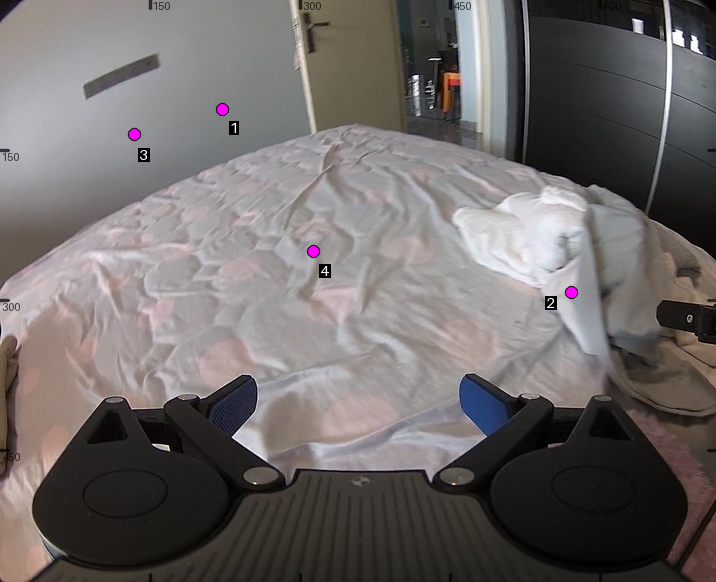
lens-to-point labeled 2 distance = 0.33 m
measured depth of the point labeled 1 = 1.54 m
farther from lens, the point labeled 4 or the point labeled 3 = The point labeled 3
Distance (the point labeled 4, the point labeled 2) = 0.38 m
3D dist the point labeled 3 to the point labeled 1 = 0.52 m
